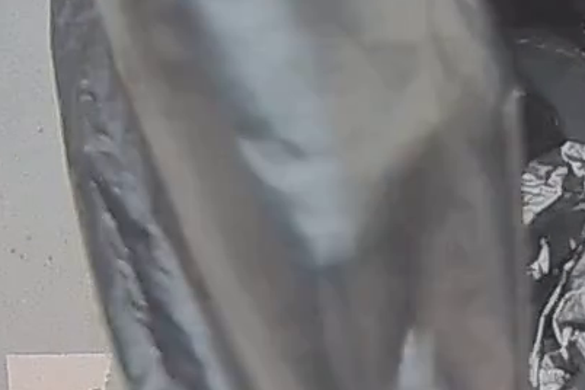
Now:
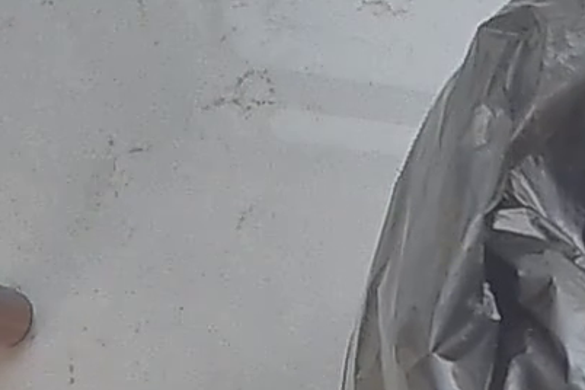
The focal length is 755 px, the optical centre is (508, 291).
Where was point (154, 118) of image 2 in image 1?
out of view
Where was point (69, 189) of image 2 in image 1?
out of view
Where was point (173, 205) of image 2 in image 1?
[22, 19]
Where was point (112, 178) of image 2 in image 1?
out of view
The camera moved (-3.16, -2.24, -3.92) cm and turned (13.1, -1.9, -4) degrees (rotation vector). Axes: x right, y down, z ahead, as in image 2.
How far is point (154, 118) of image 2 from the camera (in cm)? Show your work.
Match in image 1: out of view, so can't triangulate
Depth ≈ 35.1 cm
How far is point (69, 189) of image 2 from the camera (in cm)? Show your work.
Match in image 1: out of view, so can't triangulate
Depth ≈ 33.7 cm
